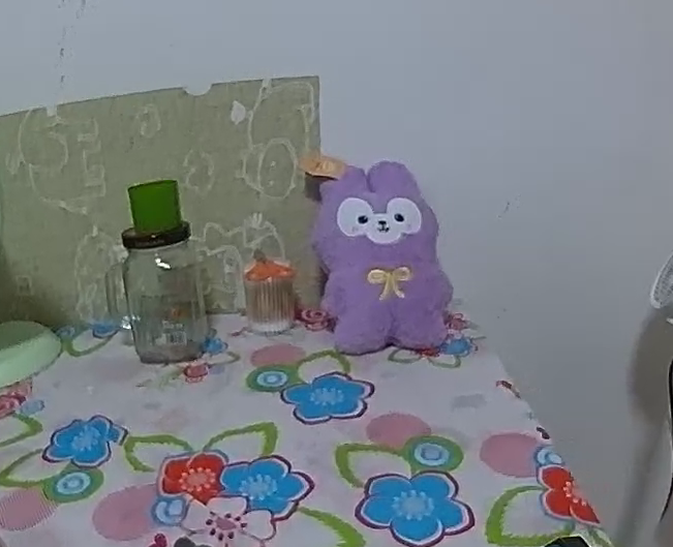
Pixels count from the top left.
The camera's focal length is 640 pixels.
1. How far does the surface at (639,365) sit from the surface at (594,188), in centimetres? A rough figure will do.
Straight line: 28 centimetres.
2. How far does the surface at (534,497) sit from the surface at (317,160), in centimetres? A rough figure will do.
Straight line: 46 centimetres.
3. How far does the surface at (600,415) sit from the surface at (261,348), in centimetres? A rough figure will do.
Straight line: 53 centimetres.
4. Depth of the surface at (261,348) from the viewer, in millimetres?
About 672 millimetres from the camera.
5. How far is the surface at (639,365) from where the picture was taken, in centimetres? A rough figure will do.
86 centimetres, roughly.
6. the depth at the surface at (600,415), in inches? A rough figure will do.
Its depth is about 35 inches.
